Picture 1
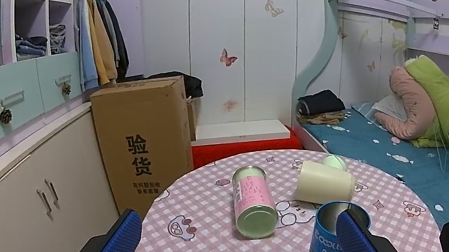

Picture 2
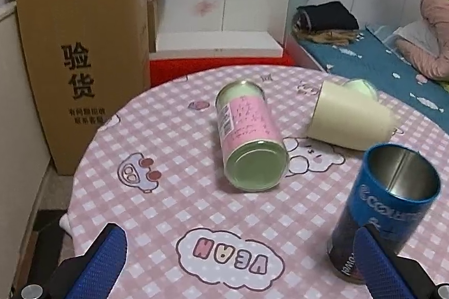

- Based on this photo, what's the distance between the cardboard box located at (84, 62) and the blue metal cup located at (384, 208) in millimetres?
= 1062
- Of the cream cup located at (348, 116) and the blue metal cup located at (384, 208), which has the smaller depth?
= blue metal cup
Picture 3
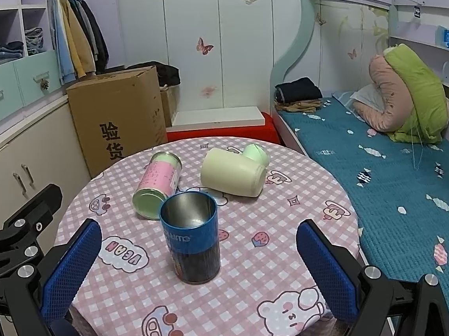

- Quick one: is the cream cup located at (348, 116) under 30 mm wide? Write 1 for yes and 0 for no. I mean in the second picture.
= 0
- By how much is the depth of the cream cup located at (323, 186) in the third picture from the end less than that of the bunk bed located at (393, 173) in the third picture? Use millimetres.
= 419
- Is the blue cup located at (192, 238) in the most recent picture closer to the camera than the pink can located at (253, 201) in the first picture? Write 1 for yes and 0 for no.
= 1
